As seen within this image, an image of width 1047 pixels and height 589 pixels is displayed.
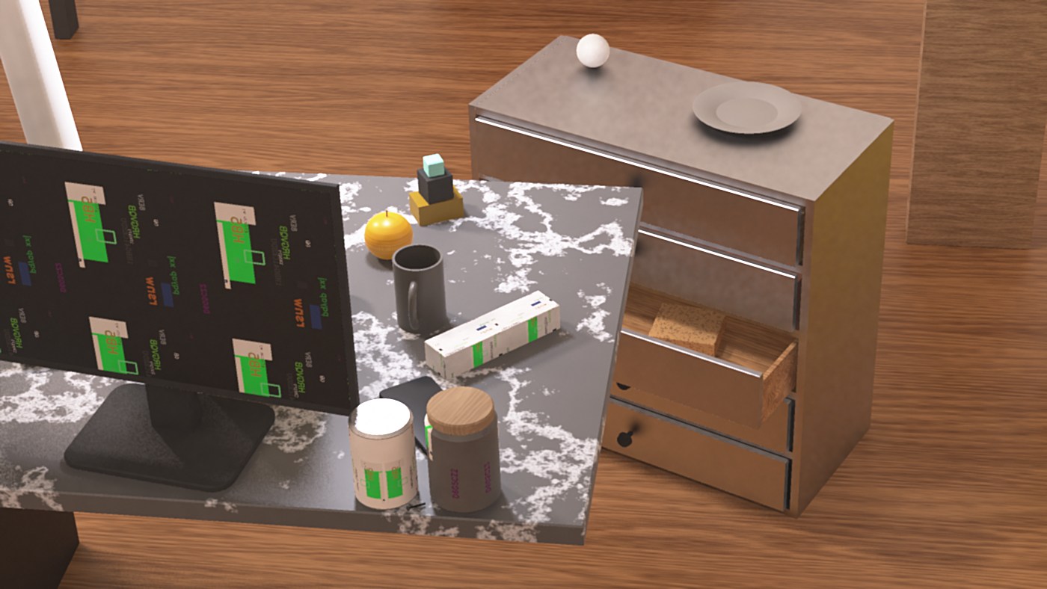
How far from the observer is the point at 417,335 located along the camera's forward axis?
8.669 ft

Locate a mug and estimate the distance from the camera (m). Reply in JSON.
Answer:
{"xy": [419, 288], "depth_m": 2.605}

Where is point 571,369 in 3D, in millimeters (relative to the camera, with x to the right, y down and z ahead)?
(61, 95, 2568)

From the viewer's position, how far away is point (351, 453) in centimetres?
232.8

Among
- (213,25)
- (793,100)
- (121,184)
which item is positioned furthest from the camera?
(213,25)

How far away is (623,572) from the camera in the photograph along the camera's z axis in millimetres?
3388

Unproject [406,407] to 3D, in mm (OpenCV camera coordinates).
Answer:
(-134, 129, 2327)

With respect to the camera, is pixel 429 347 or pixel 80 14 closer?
pixel 429 347

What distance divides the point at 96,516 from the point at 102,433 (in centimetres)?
112.9

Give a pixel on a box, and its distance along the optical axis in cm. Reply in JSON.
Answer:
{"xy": [492, 335], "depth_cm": 257.3}

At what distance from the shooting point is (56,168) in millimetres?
2289

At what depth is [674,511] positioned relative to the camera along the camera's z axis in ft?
11.529

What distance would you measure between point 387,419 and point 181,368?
26.9cm

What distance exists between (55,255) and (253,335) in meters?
0.250

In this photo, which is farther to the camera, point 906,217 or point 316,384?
point 906,217

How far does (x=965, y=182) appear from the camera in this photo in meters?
4.103

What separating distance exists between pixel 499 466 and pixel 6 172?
652 mm

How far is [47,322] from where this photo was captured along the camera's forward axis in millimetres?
2422

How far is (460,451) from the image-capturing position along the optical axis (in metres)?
2.282
